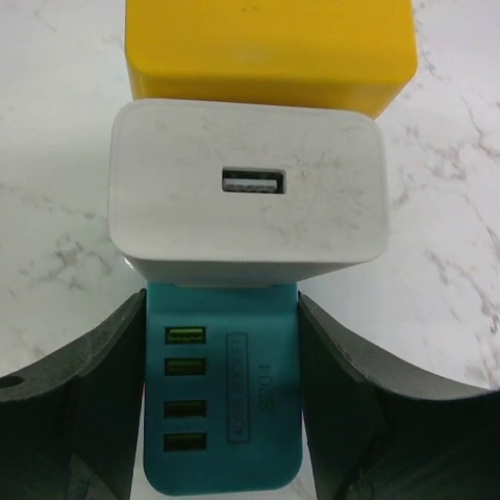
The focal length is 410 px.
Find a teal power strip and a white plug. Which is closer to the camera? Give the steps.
Teal power strip: pixel (223, 396), depth ~ 12.2 cm
White plug: pixel (232, 195), depth ~ 7.5 cm
Comparison: 7.5 < 12.2
Answer: white plug
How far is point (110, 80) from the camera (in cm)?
16.8
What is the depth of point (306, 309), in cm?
12.8
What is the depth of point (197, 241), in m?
0.074
